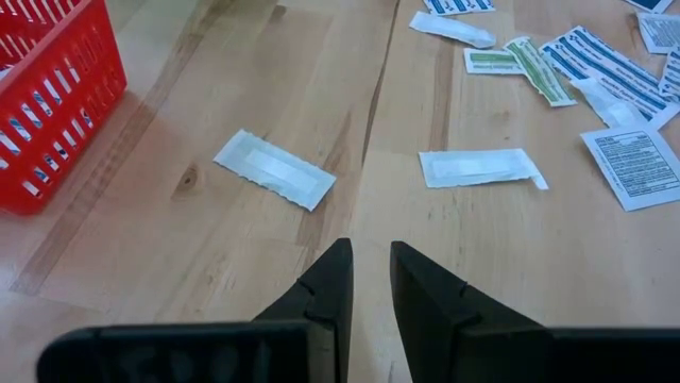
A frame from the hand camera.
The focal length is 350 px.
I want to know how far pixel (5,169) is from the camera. 13.2 cm
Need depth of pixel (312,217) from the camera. 16.4 cm
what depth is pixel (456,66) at 22.5 cm
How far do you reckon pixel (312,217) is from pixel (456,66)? 14.4 cm
